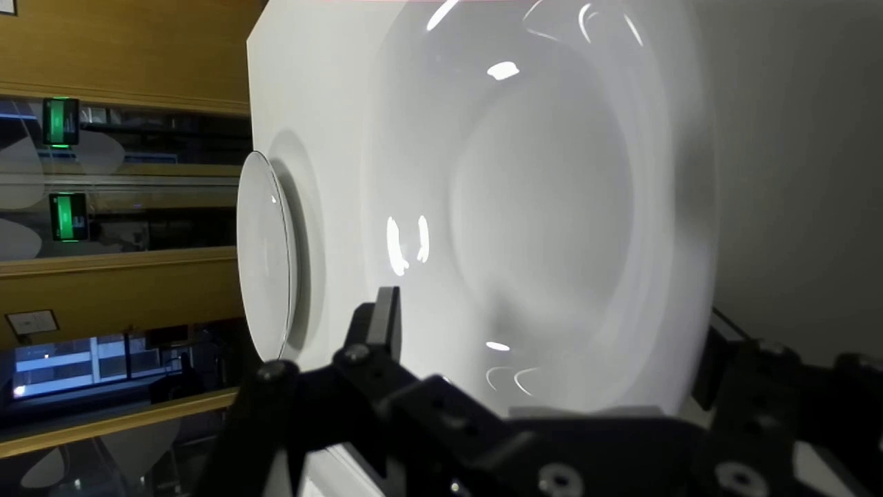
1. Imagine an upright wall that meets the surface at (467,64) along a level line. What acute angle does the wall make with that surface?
~53 deg.
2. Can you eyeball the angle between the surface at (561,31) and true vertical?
~64 deg.
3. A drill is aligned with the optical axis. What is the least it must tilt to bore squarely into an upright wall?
~34 deg.
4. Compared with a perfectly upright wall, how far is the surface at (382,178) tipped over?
~57 deg.
